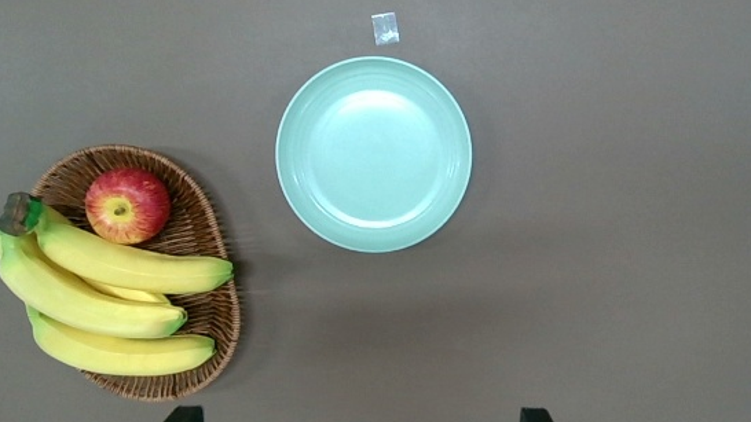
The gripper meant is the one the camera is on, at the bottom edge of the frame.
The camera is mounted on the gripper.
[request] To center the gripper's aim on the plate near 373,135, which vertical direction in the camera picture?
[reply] up
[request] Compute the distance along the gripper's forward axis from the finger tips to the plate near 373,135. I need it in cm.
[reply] 40.0 cm
